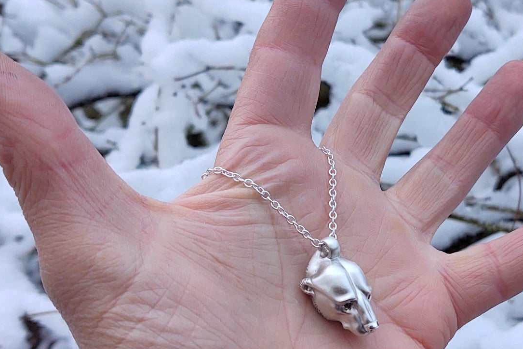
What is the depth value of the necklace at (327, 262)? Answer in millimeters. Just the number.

252

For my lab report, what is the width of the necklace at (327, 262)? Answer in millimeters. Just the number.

15

